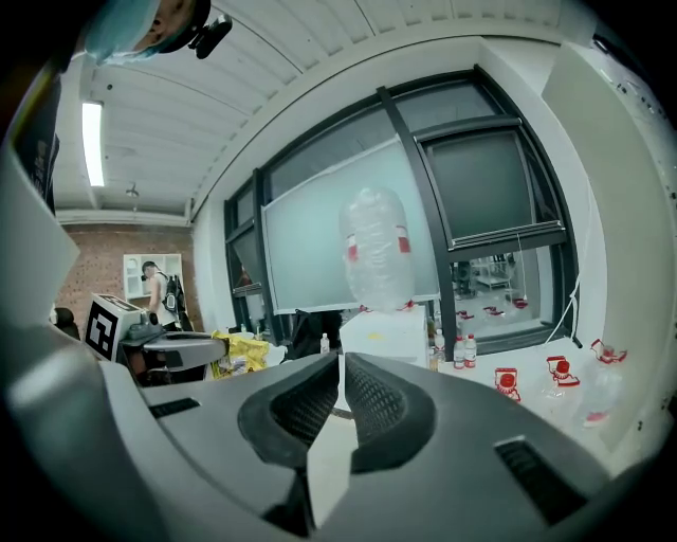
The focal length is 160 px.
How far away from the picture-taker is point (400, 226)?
0.584 m

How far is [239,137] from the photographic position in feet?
4.948

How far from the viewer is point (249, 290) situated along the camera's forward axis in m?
2.035

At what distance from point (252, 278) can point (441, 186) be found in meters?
2.330

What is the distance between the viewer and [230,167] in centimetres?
180.5

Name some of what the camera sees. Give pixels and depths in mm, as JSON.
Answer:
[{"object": "dispenser", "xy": [388, 336], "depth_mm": 508}]

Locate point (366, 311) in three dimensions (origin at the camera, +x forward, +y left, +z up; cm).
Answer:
(69.2, -11.4, -18.8)

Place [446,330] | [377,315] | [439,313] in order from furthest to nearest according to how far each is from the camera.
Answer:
[439,313], [446,330], [377,315]

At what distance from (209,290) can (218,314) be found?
0.437m

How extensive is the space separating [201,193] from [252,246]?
180.4cm

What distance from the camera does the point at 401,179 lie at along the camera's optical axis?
1077mm

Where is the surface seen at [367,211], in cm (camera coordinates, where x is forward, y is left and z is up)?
(56.8, -9.9, 21.6)

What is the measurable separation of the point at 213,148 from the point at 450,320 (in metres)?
3.315

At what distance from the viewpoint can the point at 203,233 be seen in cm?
231.6

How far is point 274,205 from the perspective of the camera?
182.2 centimetres

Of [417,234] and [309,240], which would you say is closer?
[417,234]

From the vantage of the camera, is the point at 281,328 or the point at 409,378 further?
the point at 281,328

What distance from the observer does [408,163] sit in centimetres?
104.1
